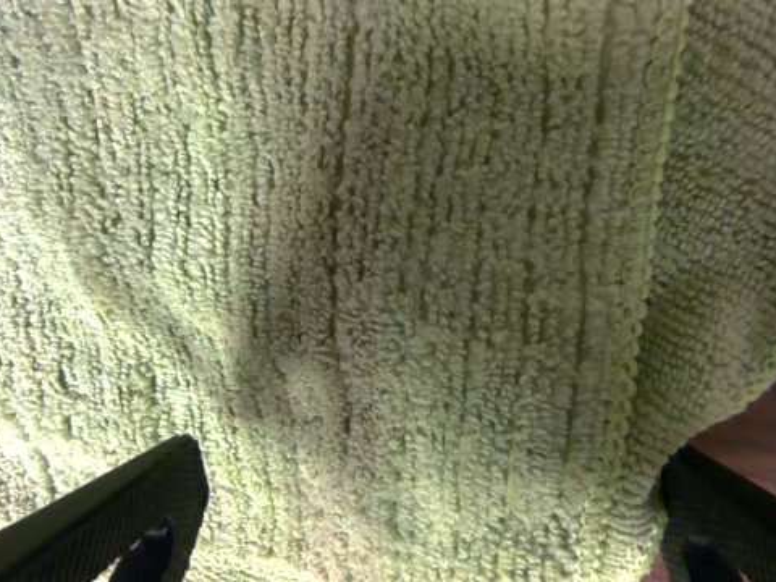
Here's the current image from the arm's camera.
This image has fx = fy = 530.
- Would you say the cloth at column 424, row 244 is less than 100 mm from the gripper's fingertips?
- yes
